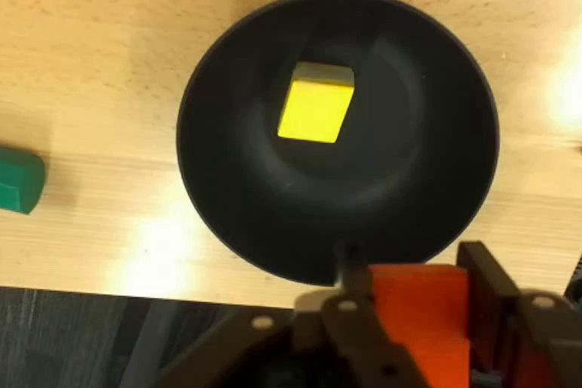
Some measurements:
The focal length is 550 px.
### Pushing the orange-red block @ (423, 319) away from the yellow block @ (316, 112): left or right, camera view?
Right.

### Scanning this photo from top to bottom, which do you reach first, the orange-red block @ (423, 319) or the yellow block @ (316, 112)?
The yellow block.

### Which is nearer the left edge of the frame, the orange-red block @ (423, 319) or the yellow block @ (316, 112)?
The yellow block.

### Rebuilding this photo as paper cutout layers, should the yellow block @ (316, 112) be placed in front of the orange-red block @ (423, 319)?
No.

